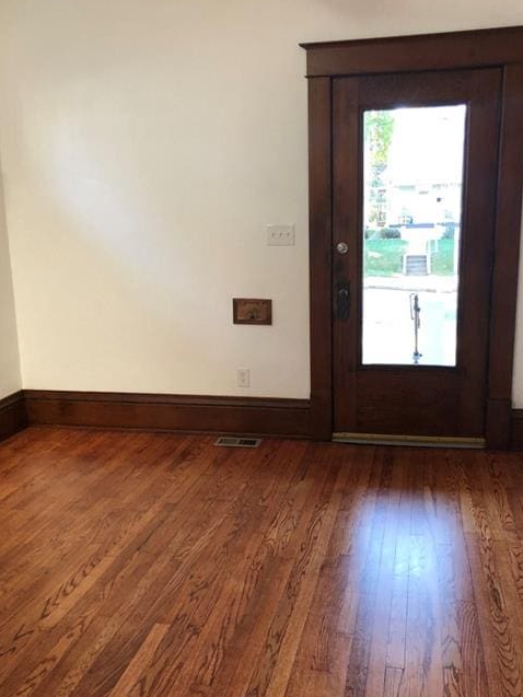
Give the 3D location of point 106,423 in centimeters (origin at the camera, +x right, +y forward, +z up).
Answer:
(-100, 431, -49)

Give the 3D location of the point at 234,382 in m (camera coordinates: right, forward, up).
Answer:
(-0.16, 4.10, -0.21)

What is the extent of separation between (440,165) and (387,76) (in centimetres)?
54

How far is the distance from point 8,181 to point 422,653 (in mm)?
3526

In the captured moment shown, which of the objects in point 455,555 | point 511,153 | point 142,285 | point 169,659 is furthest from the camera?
point 142,285

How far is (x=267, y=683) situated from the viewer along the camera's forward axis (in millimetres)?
2028

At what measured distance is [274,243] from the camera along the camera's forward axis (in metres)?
3.86

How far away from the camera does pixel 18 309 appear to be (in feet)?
14.2

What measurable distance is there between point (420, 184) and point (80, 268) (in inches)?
82.4

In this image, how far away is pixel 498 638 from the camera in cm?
220

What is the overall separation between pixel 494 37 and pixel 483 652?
112 inches

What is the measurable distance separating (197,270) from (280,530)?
67.1 inches

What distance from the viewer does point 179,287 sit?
405 cm

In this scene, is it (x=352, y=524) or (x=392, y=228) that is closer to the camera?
(x=352, y=524)

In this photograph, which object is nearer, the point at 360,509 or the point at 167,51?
the point at 360,509

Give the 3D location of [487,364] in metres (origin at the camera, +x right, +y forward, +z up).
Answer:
(1.25, 3.72, -0.09)

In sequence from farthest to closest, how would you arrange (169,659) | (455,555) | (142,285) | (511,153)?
(142,285)
(511,153)
(455,555)
(169,659)

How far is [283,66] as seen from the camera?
11.9 feet

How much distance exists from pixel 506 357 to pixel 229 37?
2.31 meters

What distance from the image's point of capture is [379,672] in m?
2.06

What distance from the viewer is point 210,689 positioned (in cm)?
201

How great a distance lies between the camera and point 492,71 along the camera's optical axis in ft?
11.2
